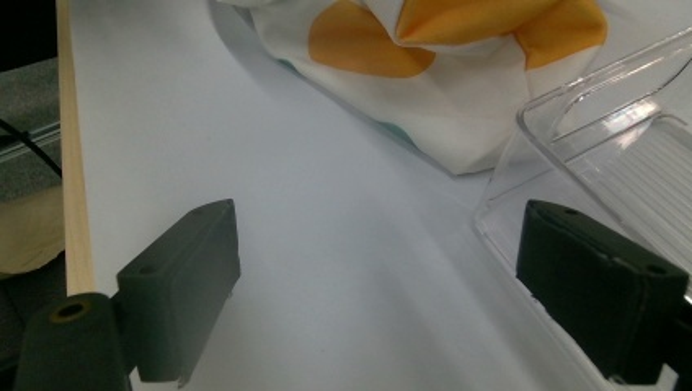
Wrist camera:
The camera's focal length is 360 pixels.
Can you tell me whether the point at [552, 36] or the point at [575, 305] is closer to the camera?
The point at [575, 305]
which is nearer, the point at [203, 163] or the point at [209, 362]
The point at [209, 362]
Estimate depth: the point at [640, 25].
Approx. 265 mm
